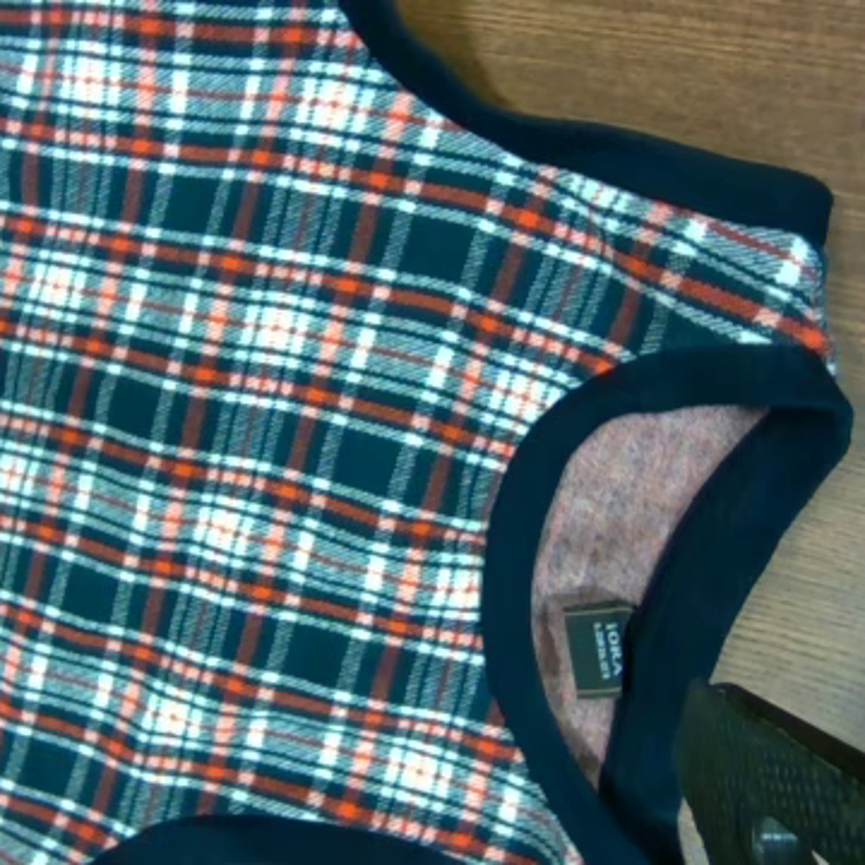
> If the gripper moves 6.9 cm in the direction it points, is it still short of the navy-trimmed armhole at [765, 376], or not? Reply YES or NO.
YES.
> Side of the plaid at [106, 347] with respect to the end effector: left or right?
Left.
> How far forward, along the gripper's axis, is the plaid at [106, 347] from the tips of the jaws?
19.8 cm.
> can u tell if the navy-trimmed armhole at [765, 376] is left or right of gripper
Right.
